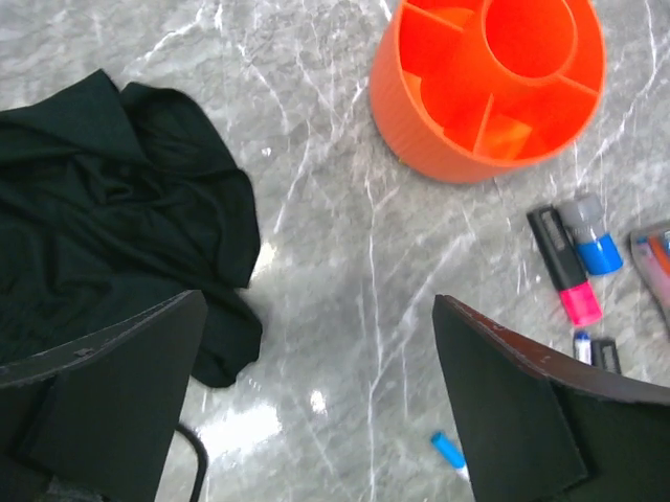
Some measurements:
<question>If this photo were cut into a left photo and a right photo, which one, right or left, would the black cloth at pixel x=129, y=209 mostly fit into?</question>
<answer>Left</answer>
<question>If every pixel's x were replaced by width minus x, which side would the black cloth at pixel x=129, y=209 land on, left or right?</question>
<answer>Right</answer>
